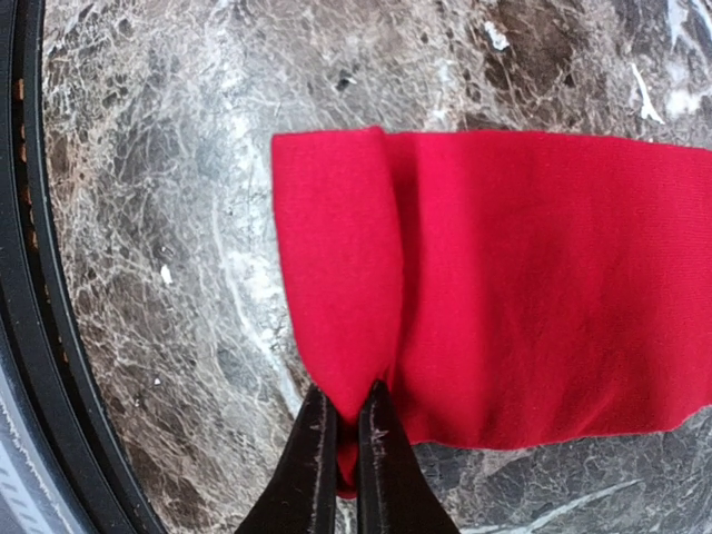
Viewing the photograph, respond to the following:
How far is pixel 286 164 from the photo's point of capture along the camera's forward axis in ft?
0.216

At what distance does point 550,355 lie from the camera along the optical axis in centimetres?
8.1

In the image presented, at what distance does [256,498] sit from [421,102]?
125mm

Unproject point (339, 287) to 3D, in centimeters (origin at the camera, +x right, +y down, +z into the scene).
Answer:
(-0.1, 0.4, 6.9)

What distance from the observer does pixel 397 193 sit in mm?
78

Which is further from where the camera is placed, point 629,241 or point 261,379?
point 261,379

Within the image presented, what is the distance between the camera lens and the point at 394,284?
0.073m

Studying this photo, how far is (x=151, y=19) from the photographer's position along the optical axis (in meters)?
0.084

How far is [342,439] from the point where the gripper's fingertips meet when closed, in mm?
10

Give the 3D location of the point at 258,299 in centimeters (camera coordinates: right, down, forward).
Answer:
(-2.2, 0.8, 9.4)

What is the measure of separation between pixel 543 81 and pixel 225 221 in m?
0.087

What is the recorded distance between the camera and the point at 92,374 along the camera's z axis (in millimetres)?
106

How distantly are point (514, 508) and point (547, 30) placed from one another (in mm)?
141

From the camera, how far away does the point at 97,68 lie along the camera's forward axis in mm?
88

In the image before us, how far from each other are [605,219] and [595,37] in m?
0.050

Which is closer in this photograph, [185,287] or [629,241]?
[629,241]

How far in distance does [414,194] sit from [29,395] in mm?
162

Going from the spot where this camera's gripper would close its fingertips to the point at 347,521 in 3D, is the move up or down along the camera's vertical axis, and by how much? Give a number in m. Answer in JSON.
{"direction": "down", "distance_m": 0.052}

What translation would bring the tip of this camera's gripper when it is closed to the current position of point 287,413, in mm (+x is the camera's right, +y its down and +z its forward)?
(-17, 10, 19)

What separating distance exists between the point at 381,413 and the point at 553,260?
51mm

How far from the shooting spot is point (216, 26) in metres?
0.083

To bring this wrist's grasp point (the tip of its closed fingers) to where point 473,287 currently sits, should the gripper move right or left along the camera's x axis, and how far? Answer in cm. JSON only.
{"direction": "right", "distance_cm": 2.7}

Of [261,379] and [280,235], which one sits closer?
[280,235]

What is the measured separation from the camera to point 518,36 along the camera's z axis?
0.076 metres

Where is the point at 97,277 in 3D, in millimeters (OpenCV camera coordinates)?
(-75, 3, 99)
